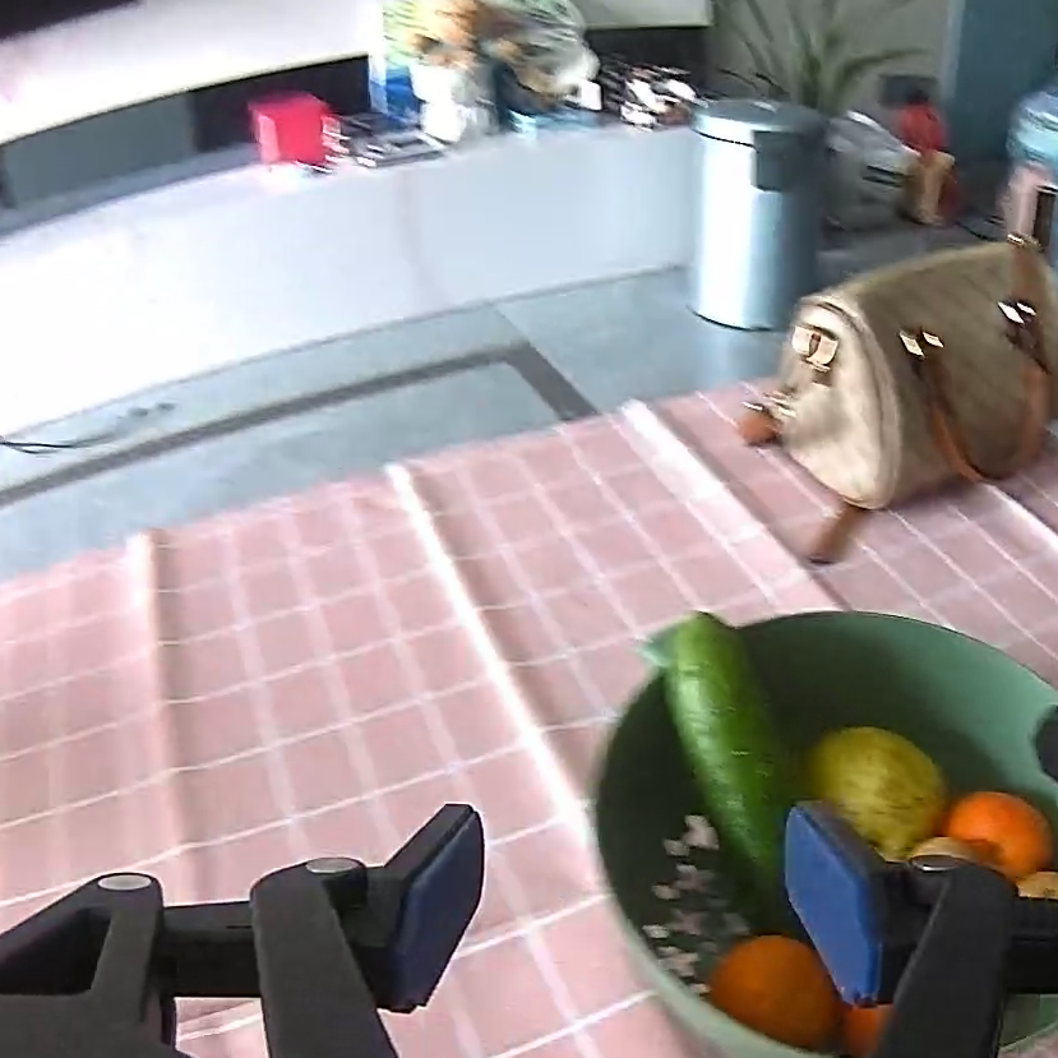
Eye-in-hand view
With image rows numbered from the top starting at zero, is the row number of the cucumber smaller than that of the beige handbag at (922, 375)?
no

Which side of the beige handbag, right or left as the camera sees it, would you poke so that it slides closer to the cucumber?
right

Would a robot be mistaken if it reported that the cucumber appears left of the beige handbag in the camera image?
no

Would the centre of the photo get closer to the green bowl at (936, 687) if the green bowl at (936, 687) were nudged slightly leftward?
yes

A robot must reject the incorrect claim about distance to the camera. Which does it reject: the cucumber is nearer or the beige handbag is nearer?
the beige handbag is nearer

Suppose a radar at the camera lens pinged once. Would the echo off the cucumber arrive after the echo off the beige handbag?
no

